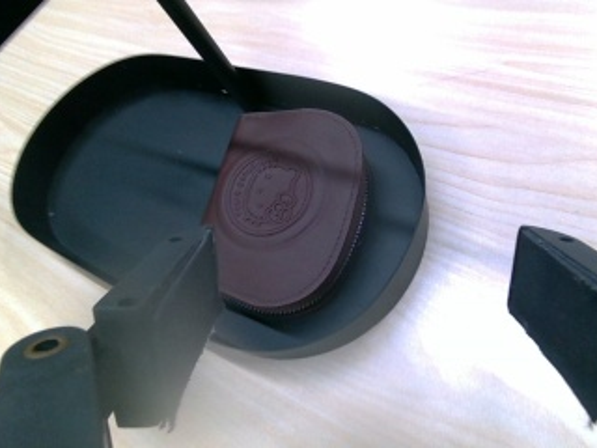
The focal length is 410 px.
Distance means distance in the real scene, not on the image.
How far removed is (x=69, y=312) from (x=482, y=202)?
25.5 centimetres

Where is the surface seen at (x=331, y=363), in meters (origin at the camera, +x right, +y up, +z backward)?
(0.016, -0.067, -0.195)

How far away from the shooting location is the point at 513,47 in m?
0.235

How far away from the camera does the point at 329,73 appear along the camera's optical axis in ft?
0.912

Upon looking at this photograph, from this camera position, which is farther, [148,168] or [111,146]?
[111,146]

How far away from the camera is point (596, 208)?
181mm

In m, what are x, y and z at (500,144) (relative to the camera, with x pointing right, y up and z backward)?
(0.110, 0.043, -0.212)

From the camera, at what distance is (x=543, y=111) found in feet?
0.693

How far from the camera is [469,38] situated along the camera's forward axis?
0.821ft

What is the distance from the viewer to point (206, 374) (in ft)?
0.705

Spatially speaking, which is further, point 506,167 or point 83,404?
point 506,167

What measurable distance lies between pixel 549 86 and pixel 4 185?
0.407m

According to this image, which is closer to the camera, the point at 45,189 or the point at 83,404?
the point at 83,404

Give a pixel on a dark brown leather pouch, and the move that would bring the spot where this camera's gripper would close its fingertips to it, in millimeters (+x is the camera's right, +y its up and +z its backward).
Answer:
(293, 211), offset (-19, 12, -92)

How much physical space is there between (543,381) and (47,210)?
1.098 feet

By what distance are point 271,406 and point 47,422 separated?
160mm

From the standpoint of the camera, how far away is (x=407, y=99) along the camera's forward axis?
0.246 m

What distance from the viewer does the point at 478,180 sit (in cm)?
20.8

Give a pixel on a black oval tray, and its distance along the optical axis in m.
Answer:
(73, 159), 0.333 m
